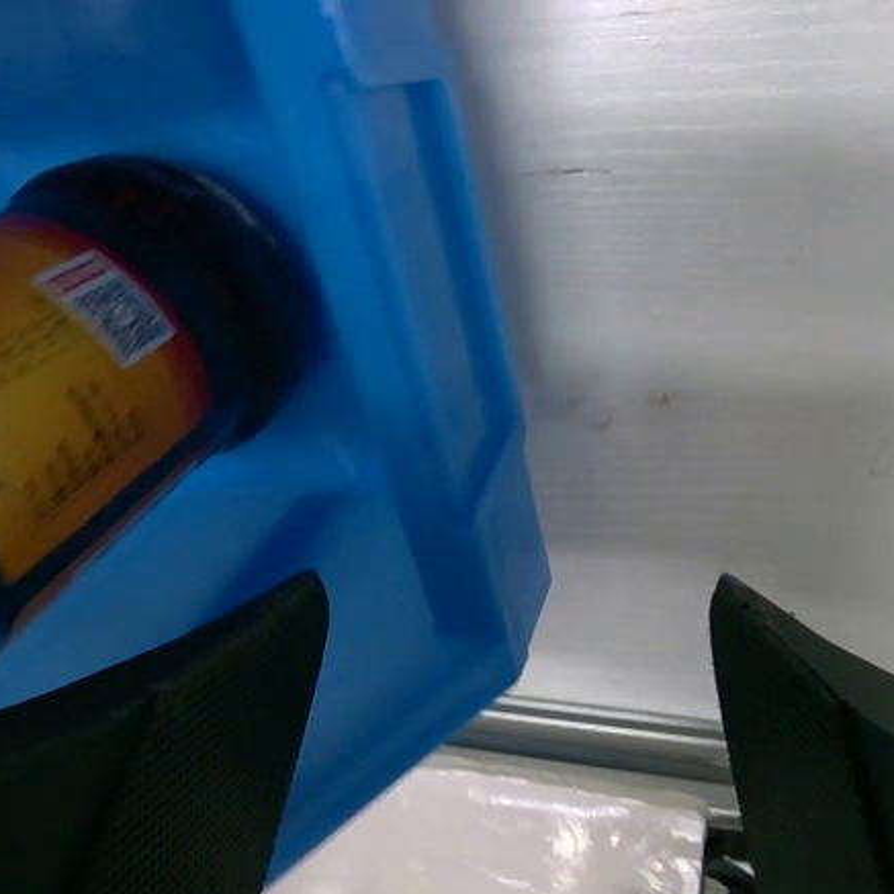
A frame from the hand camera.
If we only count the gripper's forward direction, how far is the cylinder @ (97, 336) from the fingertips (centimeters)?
1.9 centimeters.

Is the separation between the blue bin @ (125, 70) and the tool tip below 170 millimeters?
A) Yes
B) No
A

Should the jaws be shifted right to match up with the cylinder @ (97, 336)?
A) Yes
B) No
B

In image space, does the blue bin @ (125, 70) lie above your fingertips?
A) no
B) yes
B

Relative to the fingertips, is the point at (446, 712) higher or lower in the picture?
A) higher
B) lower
B

